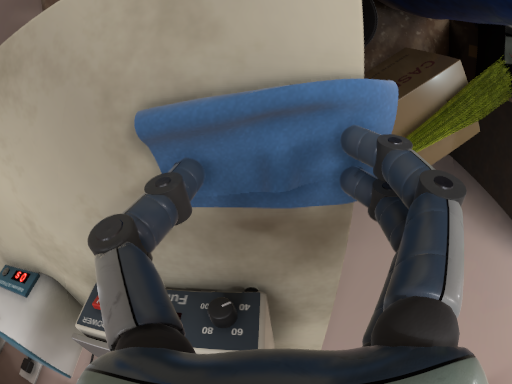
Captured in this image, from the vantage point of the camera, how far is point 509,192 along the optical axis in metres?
0.616

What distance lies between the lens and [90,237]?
78 mm

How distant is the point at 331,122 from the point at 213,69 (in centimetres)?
6.9

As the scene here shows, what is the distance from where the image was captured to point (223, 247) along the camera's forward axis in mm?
197

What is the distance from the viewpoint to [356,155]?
0.358 feet

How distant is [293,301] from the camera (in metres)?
0.241

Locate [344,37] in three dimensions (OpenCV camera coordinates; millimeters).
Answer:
(45, -79, 107)

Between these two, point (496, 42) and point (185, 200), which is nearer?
point (185, 200)

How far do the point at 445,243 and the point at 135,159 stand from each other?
16.8 cm

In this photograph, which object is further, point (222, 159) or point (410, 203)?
point (222, 159)

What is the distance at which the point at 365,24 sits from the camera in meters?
0.631

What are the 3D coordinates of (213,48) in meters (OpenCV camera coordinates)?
(-0.022, -0.074, 0.114)

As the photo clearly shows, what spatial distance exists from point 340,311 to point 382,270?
6.96 inches

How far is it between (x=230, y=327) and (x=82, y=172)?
173 mm

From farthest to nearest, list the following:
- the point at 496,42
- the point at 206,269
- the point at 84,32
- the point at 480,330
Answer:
the point at 496,42 > the point at 480,330 > the point at 206,269 > the point at 84,32

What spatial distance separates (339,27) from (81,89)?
6.14 inches

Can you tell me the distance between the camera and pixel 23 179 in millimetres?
169

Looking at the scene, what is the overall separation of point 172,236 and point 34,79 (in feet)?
0.543

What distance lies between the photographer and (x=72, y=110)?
133 millimetres

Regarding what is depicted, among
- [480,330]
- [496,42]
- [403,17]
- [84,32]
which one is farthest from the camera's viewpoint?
[403,17]

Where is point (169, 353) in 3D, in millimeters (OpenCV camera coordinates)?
(-16, 31, 39)

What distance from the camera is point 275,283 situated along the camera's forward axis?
8.76 inches

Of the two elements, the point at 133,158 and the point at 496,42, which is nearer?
the point at 133,158
